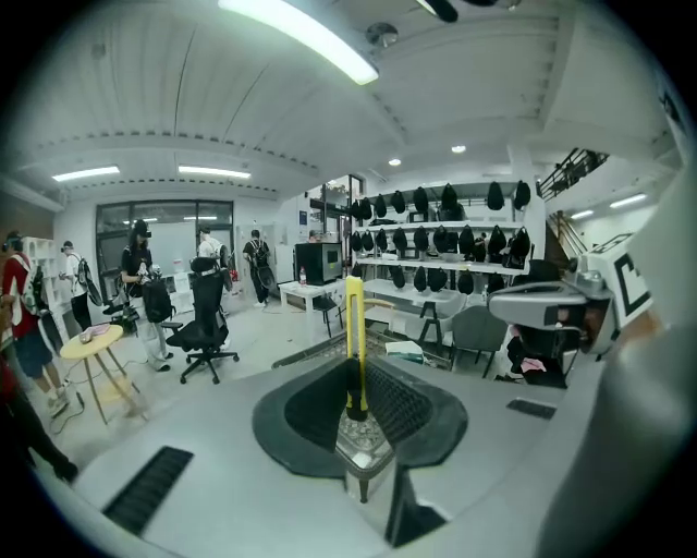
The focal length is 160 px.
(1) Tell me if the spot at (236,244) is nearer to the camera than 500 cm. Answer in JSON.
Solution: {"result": true}
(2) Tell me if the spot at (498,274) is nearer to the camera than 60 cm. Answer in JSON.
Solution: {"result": false}
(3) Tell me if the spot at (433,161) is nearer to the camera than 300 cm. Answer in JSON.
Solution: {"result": false}
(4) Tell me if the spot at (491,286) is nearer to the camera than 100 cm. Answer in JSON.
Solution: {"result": false}
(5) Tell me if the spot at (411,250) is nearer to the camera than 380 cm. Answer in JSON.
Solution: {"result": true}
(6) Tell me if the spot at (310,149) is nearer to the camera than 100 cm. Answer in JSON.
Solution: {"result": false}
